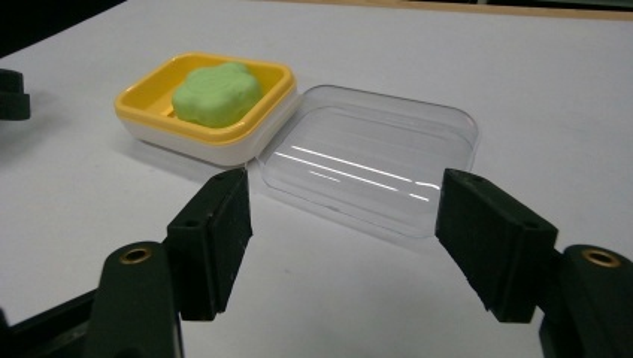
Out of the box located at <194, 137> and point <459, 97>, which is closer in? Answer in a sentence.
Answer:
Pretty sure it's the box located at <194, 137>.
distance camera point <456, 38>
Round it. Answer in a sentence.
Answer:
It's 33 centimeters away.
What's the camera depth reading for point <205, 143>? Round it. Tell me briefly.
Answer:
Close to 21 centimeters.
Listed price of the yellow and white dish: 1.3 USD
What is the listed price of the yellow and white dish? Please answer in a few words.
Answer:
1.3 USD
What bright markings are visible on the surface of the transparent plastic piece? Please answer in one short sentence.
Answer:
The transparent piece shows bright white streaks of reflected light.
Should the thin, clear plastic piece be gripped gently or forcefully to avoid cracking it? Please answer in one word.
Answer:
Gently
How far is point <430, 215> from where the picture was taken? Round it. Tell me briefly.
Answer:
Maybe 19 centimeters.
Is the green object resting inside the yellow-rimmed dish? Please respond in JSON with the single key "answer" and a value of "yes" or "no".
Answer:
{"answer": "yes"}
